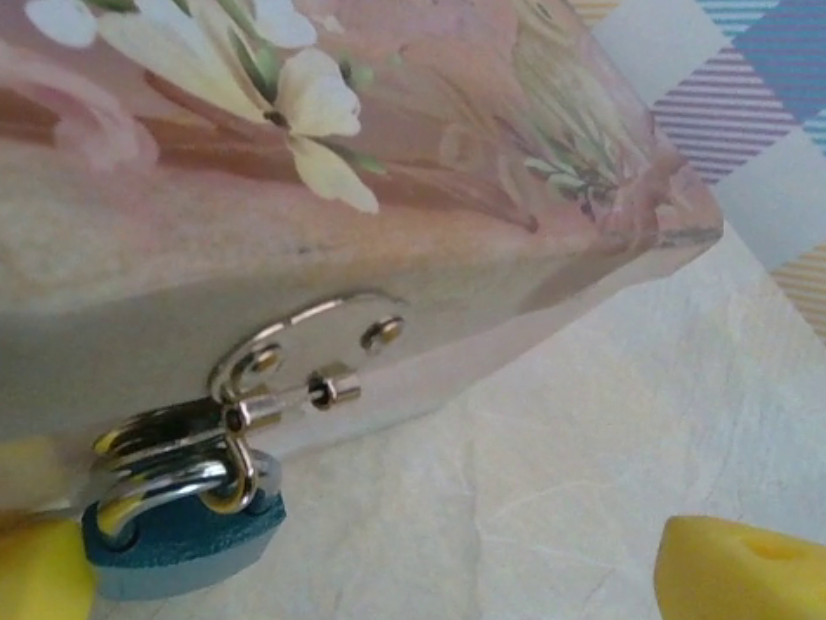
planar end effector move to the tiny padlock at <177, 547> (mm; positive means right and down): (-26, -4)
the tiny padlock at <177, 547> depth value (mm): 89
